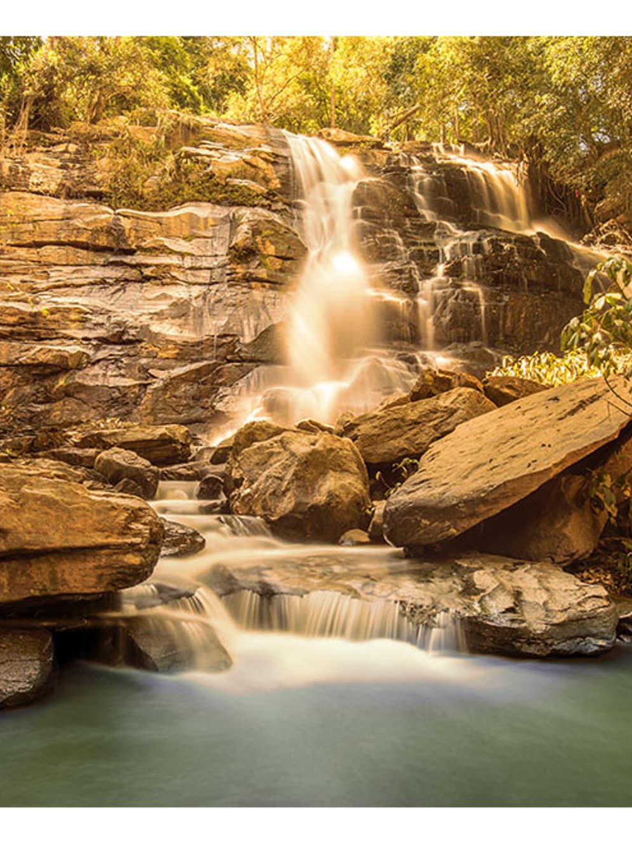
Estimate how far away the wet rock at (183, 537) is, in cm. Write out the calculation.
Endpoints: (162, 541), (206, 541)
Real size ≈ 29.6 cm
Size in pixels = 206 - 162 = 44 px
Focal length ≈ 700 px
Distance from the camera = focal length * real size / size in pixels = 700 * 29.6 / 44 = 470.9 cm
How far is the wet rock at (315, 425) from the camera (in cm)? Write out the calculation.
Endpoints: (294, 426), (335, 429)
Real size ≈ 40.4 cm
Size in pixels = sqrt((335 - 294)^2 + (429 - 426)^2) = 41 px
Distance from the camera = focal length * real size / size in pixels = 700 * 40.4 / 41 = 689.8 cm
